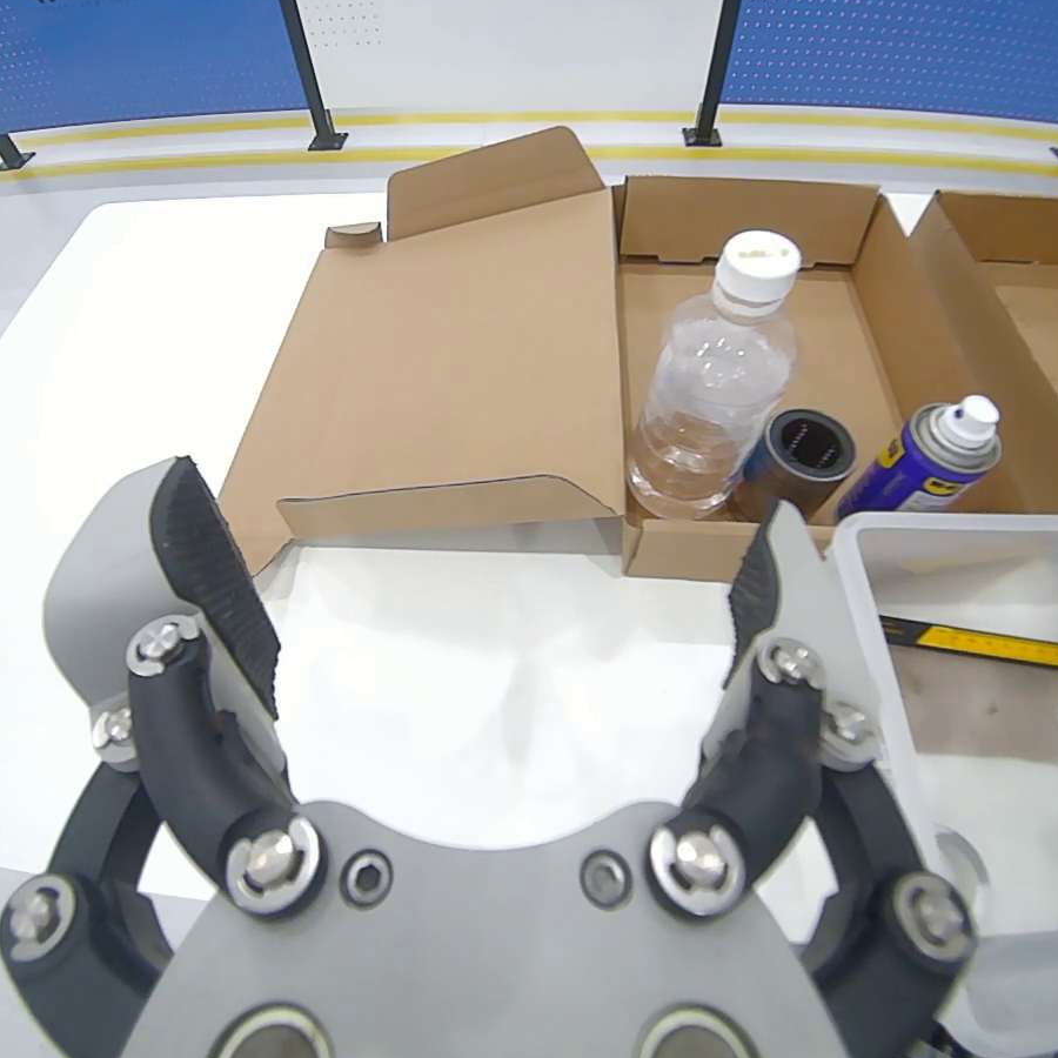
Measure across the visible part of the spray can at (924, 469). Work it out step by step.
Actual size ≈ 4.6 cm
Opposite edges: (894, 438), (956, 501)
Size in the image = √((956 − 894)² + (501 − 438)²) = 88 px
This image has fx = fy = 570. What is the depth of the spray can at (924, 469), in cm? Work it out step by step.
Depth = focal length × actual size / size in the image = 570 × 4.6 / 88 = 29.8 cm
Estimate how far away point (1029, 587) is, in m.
0.306
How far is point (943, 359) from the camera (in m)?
0.363
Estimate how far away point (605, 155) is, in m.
2.065
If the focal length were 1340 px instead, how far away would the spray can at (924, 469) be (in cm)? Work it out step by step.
Depth = focal length × actual size / size in the image = 1340 × 4.6 / 88 = 70.0 cm
